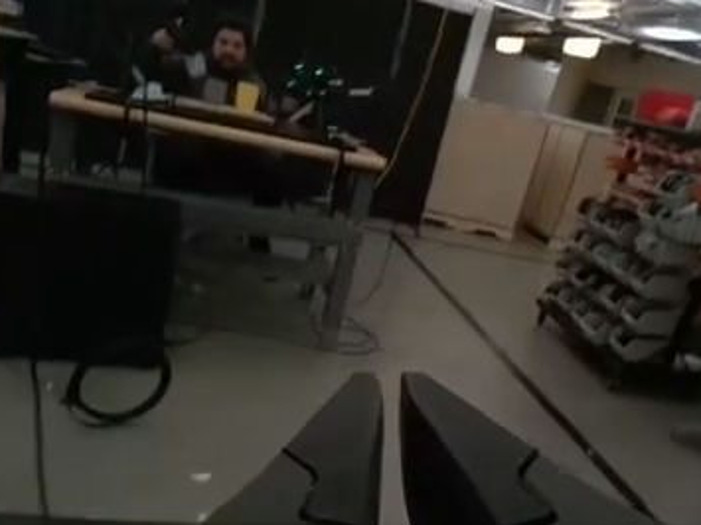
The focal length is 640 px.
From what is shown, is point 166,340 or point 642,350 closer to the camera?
point 166,340

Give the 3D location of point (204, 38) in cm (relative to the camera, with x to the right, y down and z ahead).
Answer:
(-64.9, -98.9, 287.4)

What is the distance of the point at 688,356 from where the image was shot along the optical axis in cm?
327.6

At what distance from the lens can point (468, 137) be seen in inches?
204.96

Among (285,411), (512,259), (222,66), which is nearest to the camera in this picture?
(285,411)

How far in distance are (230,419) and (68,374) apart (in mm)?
569

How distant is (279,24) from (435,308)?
2.393 meters

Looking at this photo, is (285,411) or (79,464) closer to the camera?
(79,464)

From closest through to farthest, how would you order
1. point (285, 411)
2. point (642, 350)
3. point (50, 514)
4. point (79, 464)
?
point (50, 514)
point (79, 464)
point (285, 411)
point (642, 350)

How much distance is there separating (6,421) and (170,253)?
727 millimetres

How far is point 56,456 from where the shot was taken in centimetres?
171.2

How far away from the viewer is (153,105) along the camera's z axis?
2398 millimetres

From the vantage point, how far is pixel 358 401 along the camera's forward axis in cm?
9.1

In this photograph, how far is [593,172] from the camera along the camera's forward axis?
5416 millimetres

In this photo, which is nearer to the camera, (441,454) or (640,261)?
(441,454)

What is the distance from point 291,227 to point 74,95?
3.024 feet

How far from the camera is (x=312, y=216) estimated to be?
2.631 metres

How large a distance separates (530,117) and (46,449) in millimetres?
4529

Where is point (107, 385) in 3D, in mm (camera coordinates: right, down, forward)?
(-805, 410, 2082)

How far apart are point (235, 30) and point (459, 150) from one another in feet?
8.793

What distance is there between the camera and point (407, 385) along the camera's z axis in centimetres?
9.9

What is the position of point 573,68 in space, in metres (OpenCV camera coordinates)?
(1.857, -1.614, 5.428)

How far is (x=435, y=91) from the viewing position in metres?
5.002
